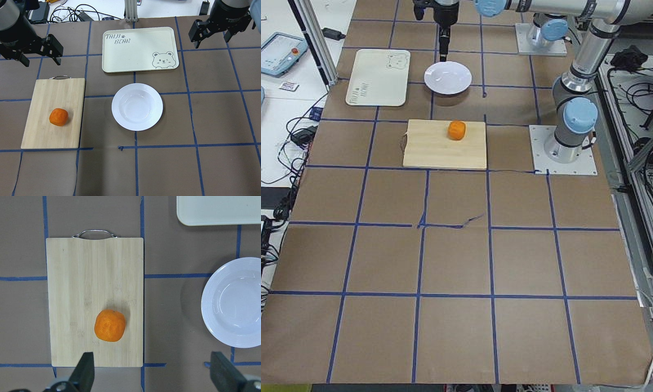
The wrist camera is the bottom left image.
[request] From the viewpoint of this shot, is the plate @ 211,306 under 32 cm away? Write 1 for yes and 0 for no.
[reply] 0
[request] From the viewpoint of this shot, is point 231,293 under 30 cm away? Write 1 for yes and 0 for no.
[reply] 0
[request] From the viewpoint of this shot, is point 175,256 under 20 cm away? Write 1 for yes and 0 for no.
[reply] 0
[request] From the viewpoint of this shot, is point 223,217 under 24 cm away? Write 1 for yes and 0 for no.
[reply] 0
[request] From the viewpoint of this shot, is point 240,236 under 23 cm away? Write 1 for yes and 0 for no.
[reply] 0
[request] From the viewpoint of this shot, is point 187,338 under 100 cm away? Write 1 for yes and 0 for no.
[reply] 1
